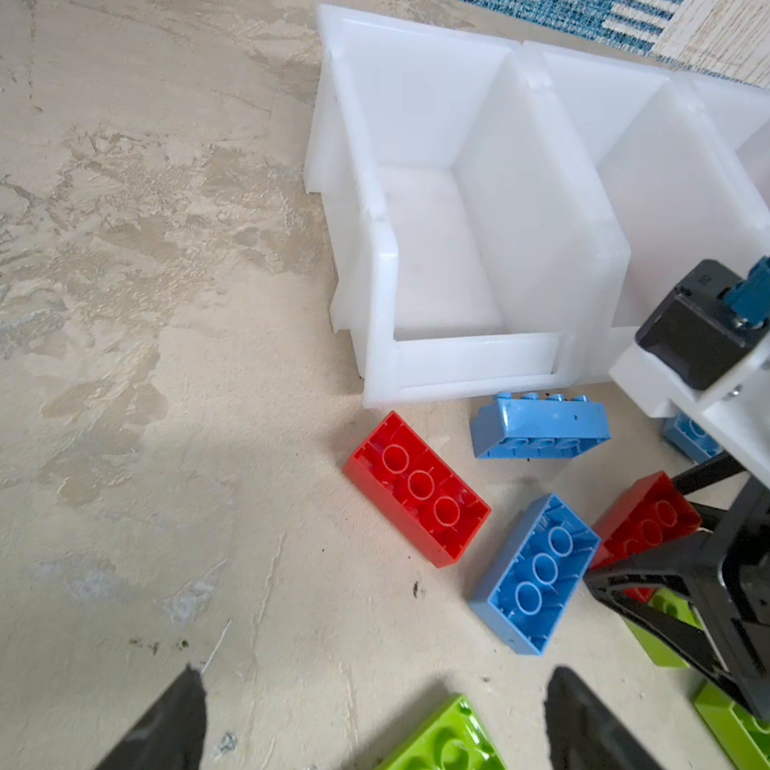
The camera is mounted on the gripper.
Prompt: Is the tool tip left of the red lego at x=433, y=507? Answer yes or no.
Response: Yes.

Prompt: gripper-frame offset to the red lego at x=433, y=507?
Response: Right: 28 mm; down: 45 mm; forward: 115 mm.

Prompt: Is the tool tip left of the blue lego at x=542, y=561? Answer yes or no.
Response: Yes.

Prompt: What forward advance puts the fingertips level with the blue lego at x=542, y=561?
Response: 112 mm.

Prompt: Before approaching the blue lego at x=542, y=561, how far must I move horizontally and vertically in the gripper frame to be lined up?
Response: Right: 81 mm; down: 72 mm.

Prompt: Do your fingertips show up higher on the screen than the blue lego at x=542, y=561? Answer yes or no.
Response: No.

